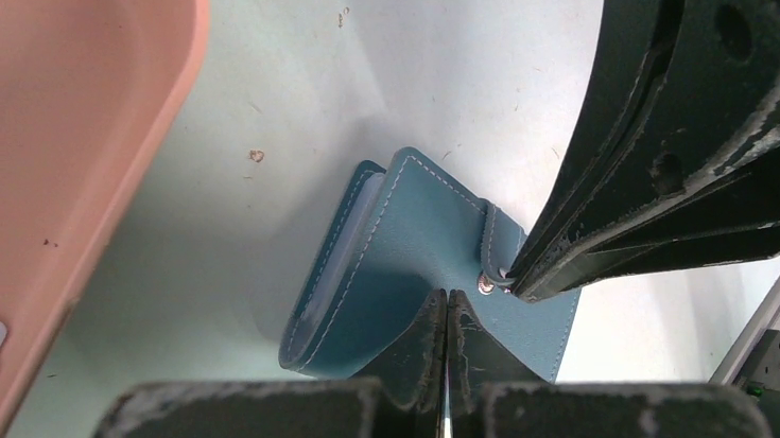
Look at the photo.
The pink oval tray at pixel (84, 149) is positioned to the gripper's left.
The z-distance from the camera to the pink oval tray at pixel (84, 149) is 4.4in.
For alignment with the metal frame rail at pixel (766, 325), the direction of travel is right.
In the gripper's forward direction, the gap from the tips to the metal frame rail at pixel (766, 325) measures 5.0in.
